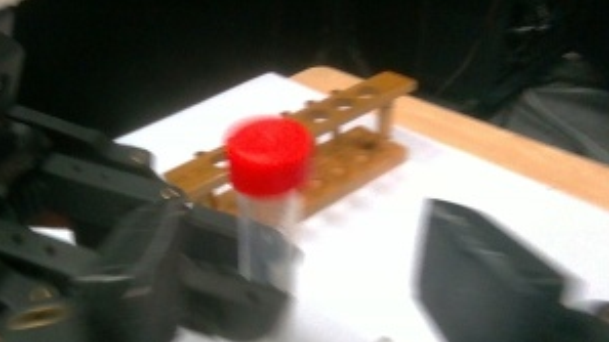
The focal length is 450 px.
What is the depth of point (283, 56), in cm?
158.6
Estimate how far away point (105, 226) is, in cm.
16.4
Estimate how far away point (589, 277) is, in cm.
32.0
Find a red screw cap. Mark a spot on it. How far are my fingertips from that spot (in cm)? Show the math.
Where the fingertips would meet: at (293, 234), depth ≈ 11.2 cm
Red screw cap: at (277, 162), depth ≈ 11.4 cm
Forward = object depth - fingertip depth = 11.4 - 11.2 = 0.2 cm
Right of the fingertips ≈ -0.4 cm
Down from the fingertips ≈ -1.8 cm
Distance = √(forward² + right² + down²) = √(0.2² + (-0.4)² + (-1.8)²) = 1.9 cm
